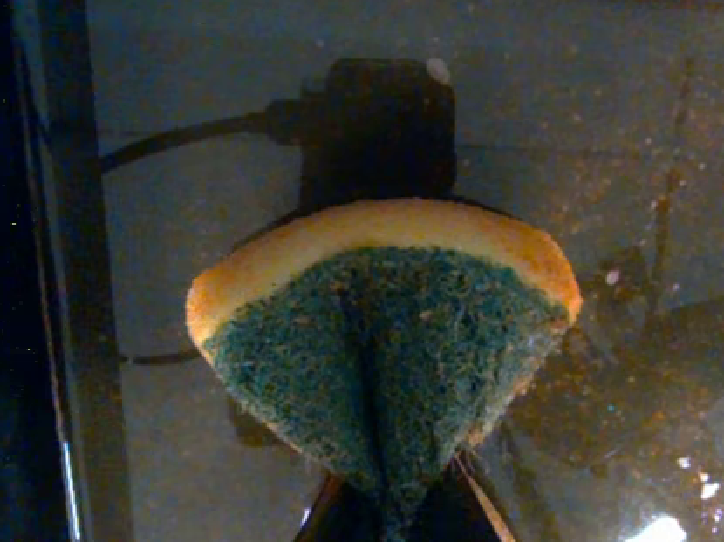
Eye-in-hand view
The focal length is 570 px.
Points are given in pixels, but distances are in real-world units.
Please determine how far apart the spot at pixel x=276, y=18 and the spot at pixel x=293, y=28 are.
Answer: 0.3 cm
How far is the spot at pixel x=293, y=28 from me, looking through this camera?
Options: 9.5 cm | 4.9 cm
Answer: 9.5 cm
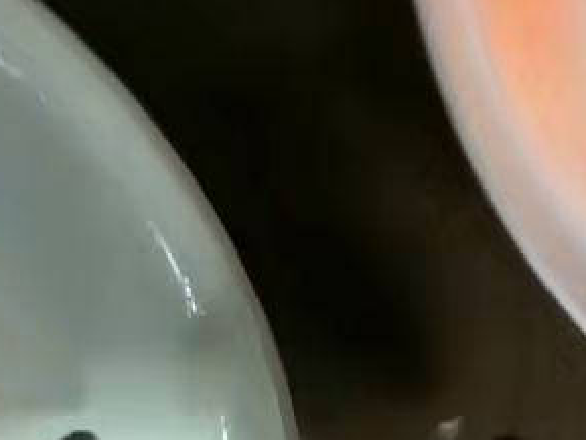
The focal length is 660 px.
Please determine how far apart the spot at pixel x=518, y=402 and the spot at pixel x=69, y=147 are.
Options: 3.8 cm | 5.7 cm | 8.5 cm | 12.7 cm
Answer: 8.5 cm
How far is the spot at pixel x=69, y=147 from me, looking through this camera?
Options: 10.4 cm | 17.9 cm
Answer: 10.4 cm
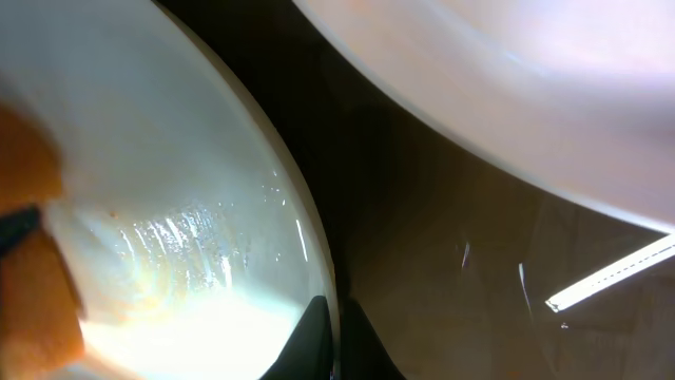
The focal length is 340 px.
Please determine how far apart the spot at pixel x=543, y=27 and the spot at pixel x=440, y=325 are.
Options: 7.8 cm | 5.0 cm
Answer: 7.8 cm
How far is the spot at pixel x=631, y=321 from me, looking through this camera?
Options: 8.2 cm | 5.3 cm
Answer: 8.2 cm
